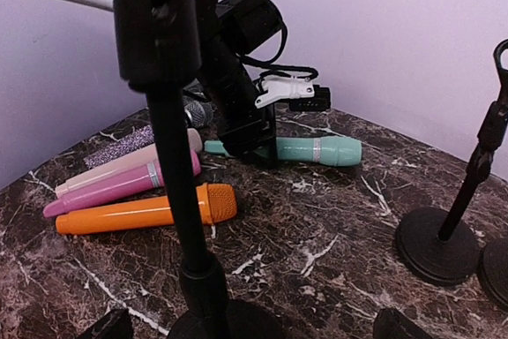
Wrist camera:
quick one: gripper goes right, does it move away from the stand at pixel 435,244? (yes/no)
No.
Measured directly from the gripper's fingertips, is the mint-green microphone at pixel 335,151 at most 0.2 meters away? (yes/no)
No.
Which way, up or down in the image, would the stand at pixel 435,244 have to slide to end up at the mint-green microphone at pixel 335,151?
Up.
